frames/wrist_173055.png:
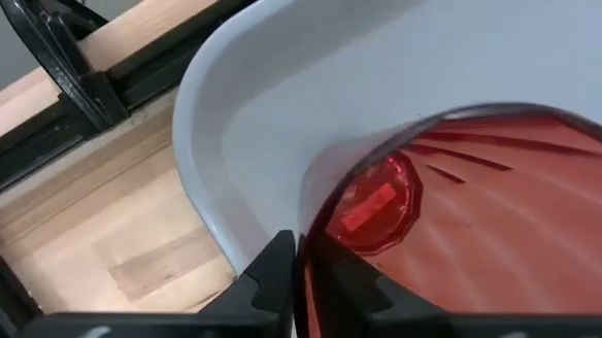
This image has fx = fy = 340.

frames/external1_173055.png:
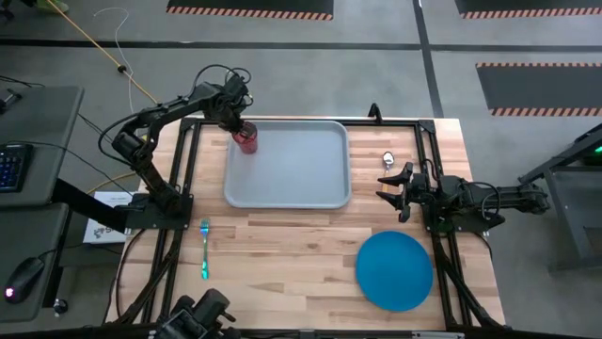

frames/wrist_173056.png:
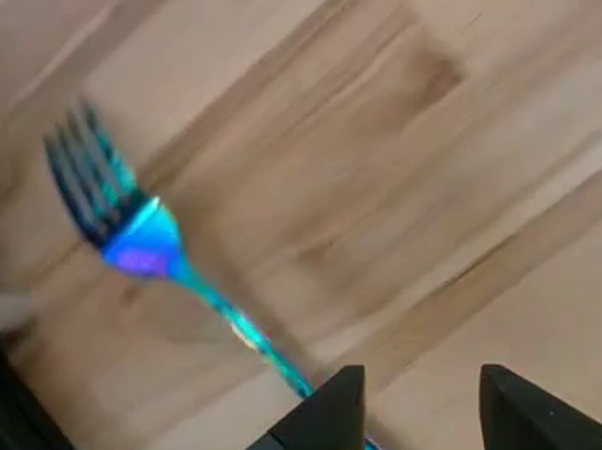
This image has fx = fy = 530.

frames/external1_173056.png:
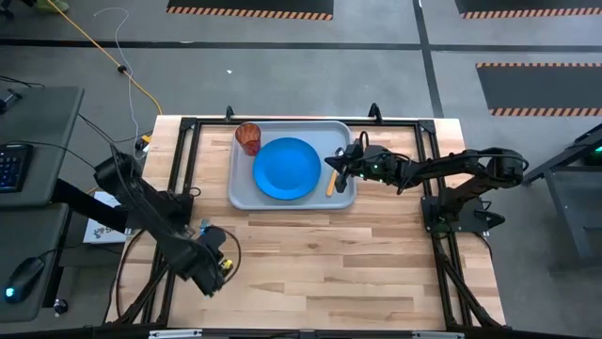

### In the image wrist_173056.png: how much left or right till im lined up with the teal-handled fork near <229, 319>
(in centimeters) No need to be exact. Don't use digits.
Left: six centimetres.

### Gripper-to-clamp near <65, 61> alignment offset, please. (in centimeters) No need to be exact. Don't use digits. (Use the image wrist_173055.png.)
Left: ten centimetres, up: six centimetres.

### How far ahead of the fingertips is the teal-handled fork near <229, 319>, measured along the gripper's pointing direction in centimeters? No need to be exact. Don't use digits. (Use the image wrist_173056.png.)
Seven centimetres.

